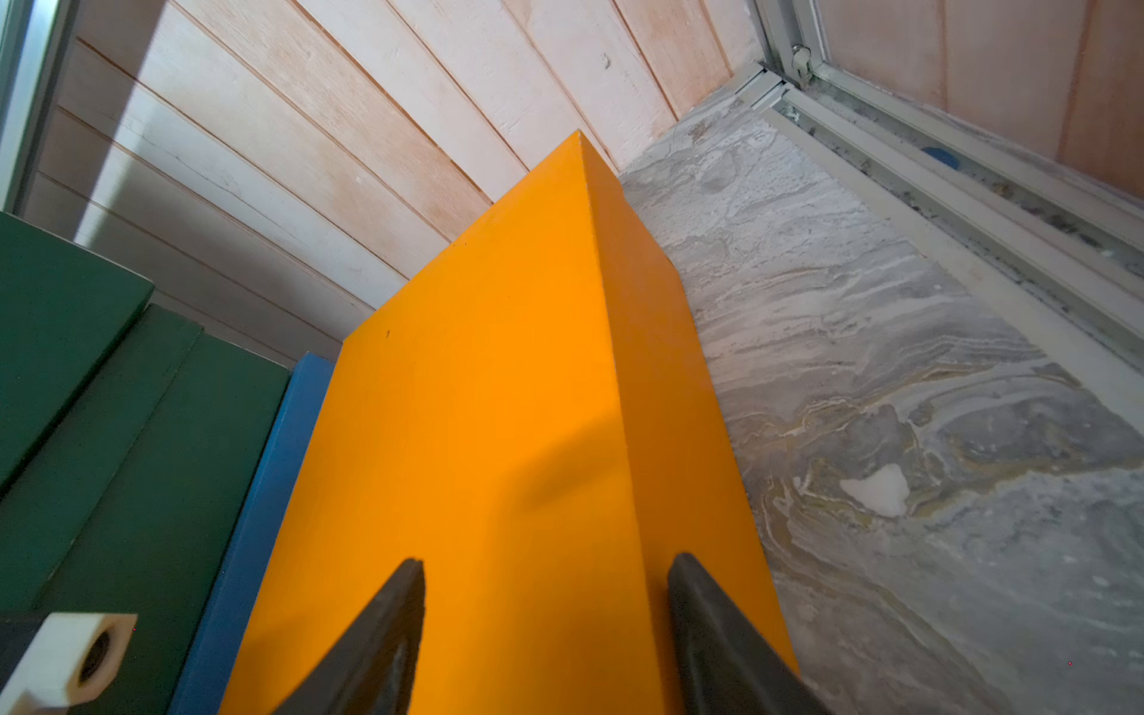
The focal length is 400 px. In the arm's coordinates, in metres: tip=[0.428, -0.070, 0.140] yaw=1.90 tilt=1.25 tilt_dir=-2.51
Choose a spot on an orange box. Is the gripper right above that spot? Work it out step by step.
Orange box: pixel (518, 453)
Going straight down, the gripper lands at: (581, 588)
Gap right in the image: about -0.026 m
Gap up in the image: about 0.042 m
Image right, in the arm's axes = (cos(yaw), sin(yaw)) = (cos(1.90), sin(1.90)) = (-0.323, 0.946)
Image up, in the arm's axes = (-sin(yaw), cos(yaw)) = (-0.946, -0.323)
Move = gap right * image right + gap up * image up = -0.026 * (-0.323, 0.946) + 0.042 * (-0.946, -0.323) = (-0.031, -0.038) m
Target = tip + move = (0.428, -0.070) + (-0.031, -0.038) = (0.397, -0.108) m
Length of the move = sqrt((-0.031)^2 + (-0.038)^2) = 0.049 m
Lined up (within 0.02 m)? 0.049 >= 0.02, so no
